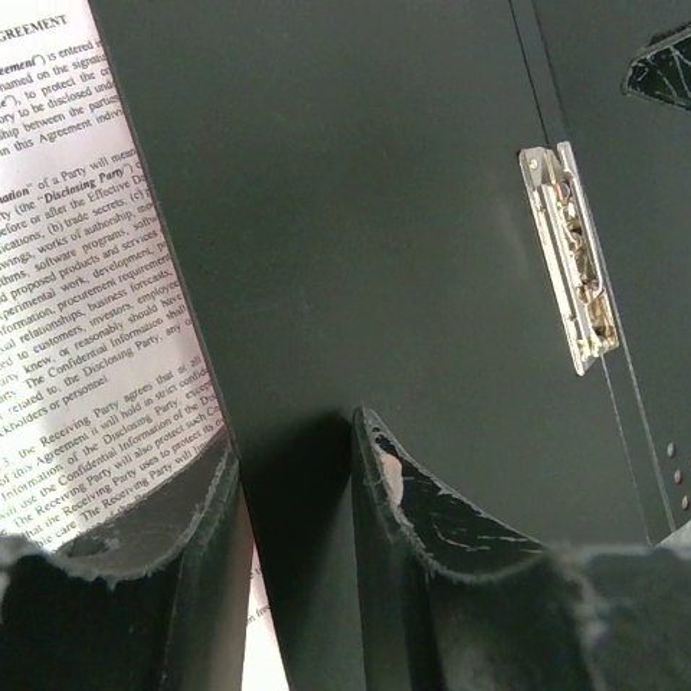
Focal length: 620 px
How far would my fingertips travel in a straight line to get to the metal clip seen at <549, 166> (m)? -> Close to 0.145 metres.
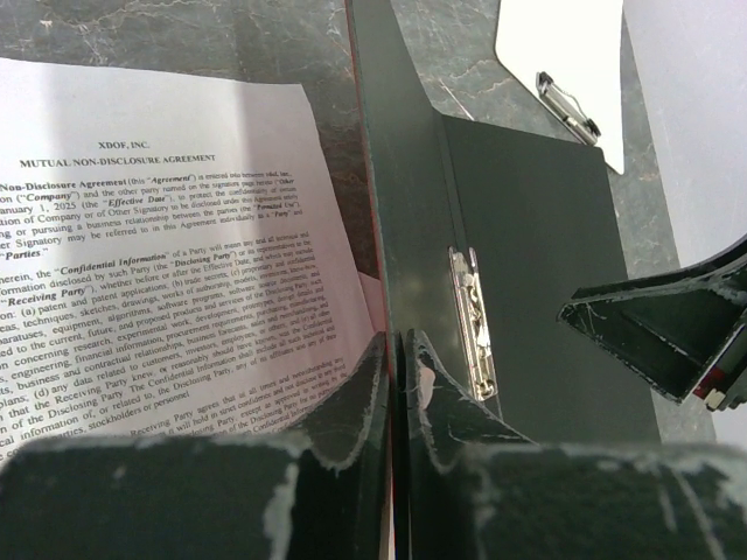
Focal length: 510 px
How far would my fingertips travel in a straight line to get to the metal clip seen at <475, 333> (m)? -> Close to 0.178 metres.
